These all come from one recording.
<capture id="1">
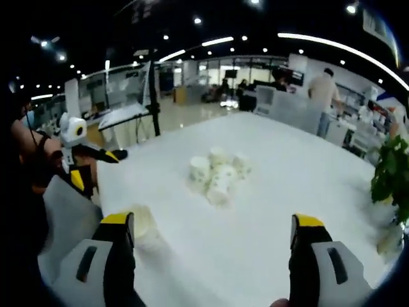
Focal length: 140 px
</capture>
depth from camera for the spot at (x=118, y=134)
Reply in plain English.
The range from the camera to the spot at (x=118, y=134) is 1.77 m.

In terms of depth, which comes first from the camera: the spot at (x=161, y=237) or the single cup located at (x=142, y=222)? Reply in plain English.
The spot at (x=161, y=237) and the single cup located at (x=142, y=222) differ in depth, and the closer of them is the single cup located at (x=142, y=222).

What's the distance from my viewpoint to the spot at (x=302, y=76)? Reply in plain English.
The depth of the spot at (x=302, y=76) is 2.04 m.

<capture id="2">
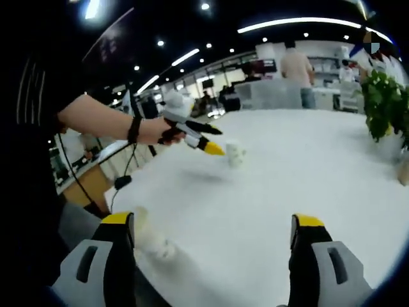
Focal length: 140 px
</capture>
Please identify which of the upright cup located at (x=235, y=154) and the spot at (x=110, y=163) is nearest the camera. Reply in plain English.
Of the upright cup located at (x=235, y=154) and the spot at (x=110, y=163), nearest the camera position is the upright cup located at (x=235, y=154).

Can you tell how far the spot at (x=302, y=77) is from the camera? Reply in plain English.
The spot at (x=302, y=77) sits 1.56 m from the camera.

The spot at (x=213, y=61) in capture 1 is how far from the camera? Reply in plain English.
The spot at (x=213, y=61) in capture 1 sits 4.85 m from the camera.

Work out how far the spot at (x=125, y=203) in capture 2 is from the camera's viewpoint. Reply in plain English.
The spot at (x=125, y=203) in capture 2 is at a depth of 0.39 m.

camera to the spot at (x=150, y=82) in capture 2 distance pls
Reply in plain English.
From where the picture was taken, the spot at (x=150, y=82) in capture 2 is about 4.76 m away.

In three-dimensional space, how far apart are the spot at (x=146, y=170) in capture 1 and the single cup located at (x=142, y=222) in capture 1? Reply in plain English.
Straight-line distance, the spot at (x=146, y=170) in capture 1 to the single cup located at (x=142, y=222) in capture 1: 0.29 m.

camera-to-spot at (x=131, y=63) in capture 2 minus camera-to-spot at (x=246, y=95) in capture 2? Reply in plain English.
The distance from the camera to the spot at (x=131, y=63) in capture 2 minus the distance to the spot at (x=246, y=95) in capture 2 comes out to 0.91 m.

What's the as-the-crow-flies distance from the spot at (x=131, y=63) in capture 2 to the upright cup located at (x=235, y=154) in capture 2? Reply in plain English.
In the real scene, the spot at (x=131, y=63) in capture 2 and the upright cup located at (x=235, y=154) in capture 2 are separated by 4.61 m, point to point.

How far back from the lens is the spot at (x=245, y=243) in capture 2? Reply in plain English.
The z-distance from the camera to the spot at (x=245, y=243) in capture 2 is 0.19 m.

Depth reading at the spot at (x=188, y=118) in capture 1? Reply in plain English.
The camera is separated from the spot at (x=188, y=118) in capture 1 by 3.68 m.

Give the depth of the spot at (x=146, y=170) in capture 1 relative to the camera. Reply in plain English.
The estimated depth of the spot at (x=146, y=170) in capture 1 from the camera is 0.44 m.

